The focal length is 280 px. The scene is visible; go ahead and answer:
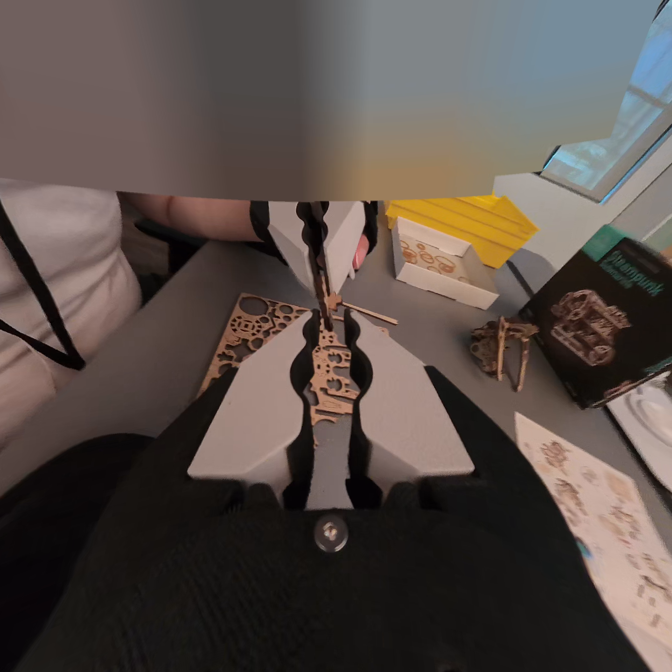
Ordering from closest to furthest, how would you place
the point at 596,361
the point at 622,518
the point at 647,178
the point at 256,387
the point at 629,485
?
the point at 256,387 < the point at 622,518 < the point at 629,485 < the point at 596,361 < the point at 647,178

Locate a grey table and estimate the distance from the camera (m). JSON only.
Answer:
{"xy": [109, 364], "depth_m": 0.221}

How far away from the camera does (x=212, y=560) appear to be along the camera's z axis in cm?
4.7

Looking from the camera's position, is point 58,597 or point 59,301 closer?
point 58,597

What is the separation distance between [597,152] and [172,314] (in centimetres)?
365.4

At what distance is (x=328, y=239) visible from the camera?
0.16 m

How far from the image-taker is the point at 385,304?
399mm

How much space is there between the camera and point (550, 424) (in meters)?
0.34

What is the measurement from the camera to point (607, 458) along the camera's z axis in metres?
0.33

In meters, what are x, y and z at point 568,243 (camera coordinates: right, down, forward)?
(2.424, -0.963, 2.934)

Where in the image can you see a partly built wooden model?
[501, 349]

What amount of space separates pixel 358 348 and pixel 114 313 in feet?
1.06

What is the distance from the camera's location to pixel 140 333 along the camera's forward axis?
24.8 centimetres

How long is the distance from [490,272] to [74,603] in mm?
693

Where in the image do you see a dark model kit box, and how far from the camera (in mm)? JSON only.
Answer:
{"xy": [610, 327], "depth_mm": 356}

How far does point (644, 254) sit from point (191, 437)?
50.4cm

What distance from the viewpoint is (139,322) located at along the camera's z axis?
255 millimetres

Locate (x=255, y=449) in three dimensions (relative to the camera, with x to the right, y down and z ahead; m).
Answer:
(-0.020, 0.028, 0.069)

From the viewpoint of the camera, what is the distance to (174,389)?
0.22 m

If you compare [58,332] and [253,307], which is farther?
[253,307]
